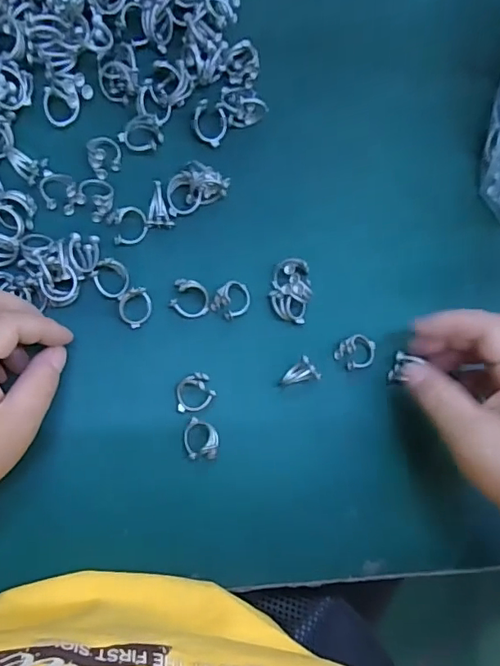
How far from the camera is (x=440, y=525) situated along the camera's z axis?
332 millimetres

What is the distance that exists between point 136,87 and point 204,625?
311 mm

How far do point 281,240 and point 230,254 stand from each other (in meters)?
0.035

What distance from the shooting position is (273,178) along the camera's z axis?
1.164 feet

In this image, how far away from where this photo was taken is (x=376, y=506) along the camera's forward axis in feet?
1.072

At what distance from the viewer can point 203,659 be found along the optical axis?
0.627 ft

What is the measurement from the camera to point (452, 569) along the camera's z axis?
1.075 feet

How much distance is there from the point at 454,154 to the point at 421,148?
0.022 meters

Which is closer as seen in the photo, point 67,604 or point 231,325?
point 67,604

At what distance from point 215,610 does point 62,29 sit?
1.095ft

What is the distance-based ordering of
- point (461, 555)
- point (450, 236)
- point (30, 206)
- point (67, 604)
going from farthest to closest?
point (450, 236), point (461, 555), point (30, 206), point (67, 604)

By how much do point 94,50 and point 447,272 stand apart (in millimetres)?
262

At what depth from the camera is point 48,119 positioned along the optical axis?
1.031 feet

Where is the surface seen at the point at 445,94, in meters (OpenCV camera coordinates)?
(0.132, -0.160, 0.403)

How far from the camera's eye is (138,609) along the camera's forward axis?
244mm

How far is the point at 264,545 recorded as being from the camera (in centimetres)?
30.8

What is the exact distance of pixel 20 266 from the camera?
11.56 inches

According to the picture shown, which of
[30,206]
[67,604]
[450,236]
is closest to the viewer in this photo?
[67,604]

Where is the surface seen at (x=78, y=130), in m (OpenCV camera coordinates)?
(-0.104, -0.119, 0.320)

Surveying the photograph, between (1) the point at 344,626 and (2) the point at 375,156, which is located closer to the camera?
(1) the point at 344,626

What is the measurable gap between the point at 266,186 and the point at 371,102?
0.110 metres

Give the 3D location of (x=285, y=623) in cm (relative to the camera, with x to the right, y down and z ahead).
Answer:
(2.3, 18.7, 31.1)

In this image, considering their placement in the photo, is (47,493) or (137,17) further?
(137,17)
